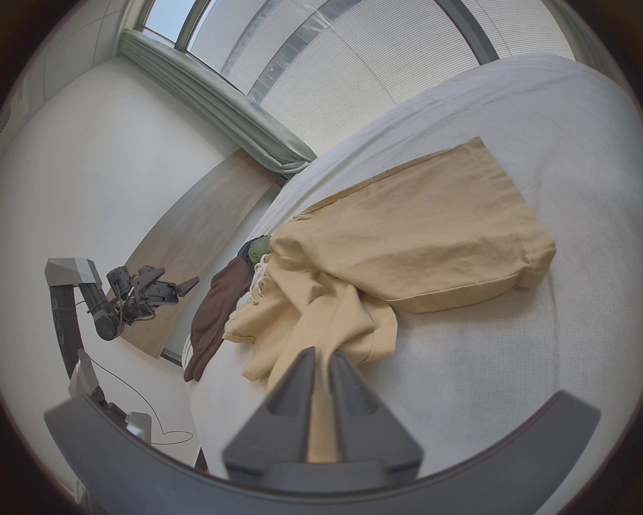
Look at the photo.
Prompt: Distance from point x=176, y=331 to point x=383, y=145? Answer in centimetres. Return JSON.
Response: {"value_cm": 117.0}

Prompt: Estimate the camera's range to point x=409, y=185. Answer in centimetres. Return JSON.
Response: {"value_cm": 21.0}

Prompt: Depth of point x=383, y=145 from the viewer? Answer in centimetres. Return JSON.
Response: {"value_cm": 40.2}

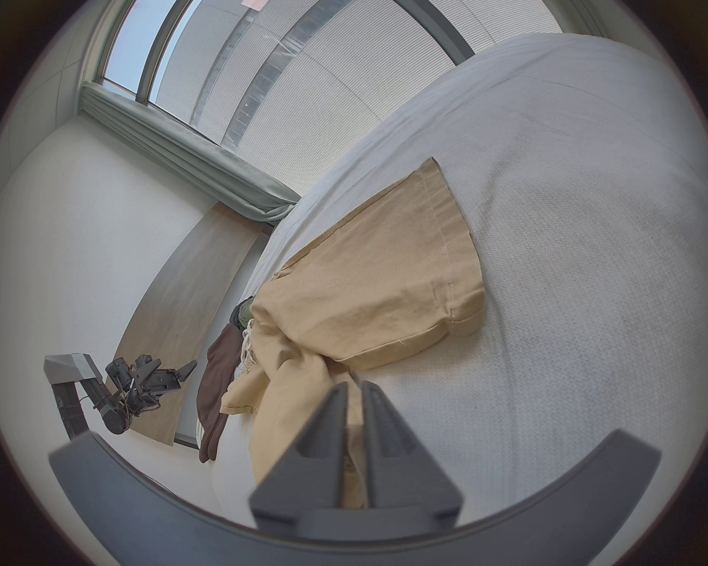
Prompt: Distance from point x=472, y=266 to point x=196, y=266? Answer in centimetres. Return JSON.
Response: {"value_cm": 125.3}

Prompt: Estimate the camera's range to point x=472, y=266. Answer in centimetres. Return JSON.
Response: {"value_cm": 10.4}

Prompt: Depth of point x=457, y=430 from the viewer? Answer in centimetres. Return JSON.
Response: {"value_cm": 8.1}

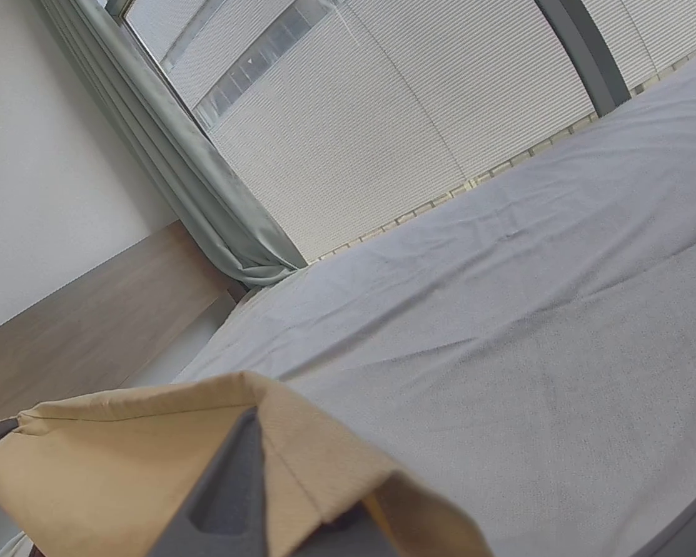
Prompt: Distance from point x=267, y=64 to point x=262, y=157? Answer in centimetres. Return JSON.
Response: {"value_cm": 38.4}

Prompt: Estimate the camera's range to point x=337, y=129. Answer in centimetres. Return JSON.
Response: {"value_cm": 114.5}

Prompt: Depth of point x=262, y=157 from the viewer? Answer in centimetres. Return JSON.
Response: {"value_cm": 126.3}

